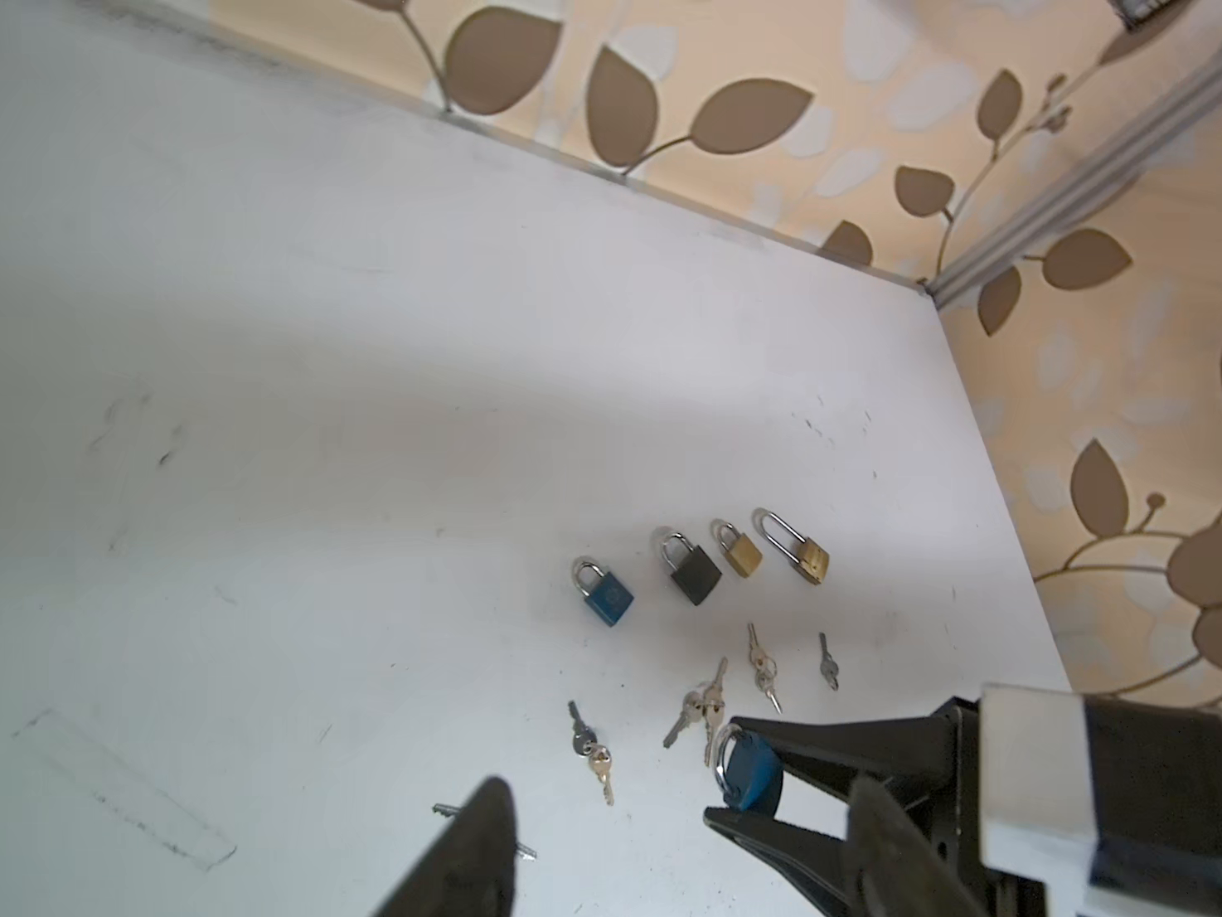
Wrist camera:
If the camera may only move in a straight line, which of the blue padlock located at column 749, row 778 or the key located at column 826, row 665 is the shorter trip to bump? The blue padlock.
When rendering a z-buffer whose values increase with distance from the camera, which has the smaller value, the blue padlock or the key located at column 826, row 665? The blue padlock.
